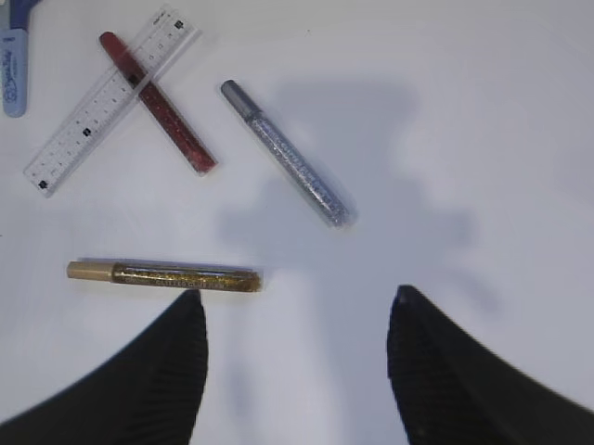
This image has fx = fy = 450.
If you slide a sheet of paper down over the printed photo from its top edge, which of the silver pen @ 289,154 or the gold pen @ 163,275 gets hidden first?
the silver pen
For a narrow frame that holds only half the photo, left or right, which half should go in so the red pen @ 158,103 is included?
left
If someone said the camera shows the red pen @ 158,103 on the gripper's left, would you disagree or agree?
agree
Which of the gold pen @ 163,275 or the red pen @ 158,103 would a wiper moving downward from the image's top border reach sooner?
the red pen
After a horizontal flip of the picture, would the silver pen @ 289,154 sit further to the left or right than the gold pen @ 163,275?
left
